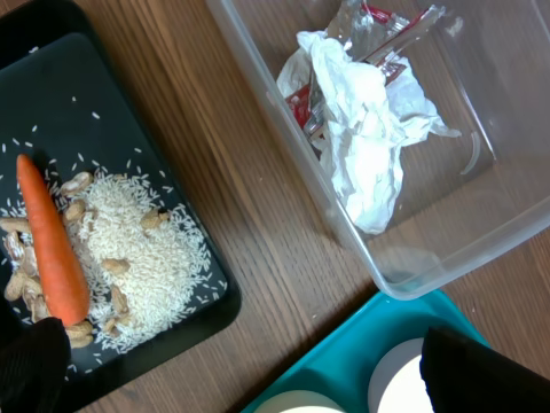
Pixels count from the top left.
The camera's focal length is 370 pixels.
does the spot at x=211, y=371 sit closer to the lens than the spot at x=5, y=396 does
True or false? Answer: false
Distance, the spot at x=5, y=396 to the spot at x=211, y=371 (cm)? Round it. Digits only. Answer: 27
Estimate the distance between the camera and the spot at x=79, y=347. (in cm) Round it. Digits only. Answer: 29
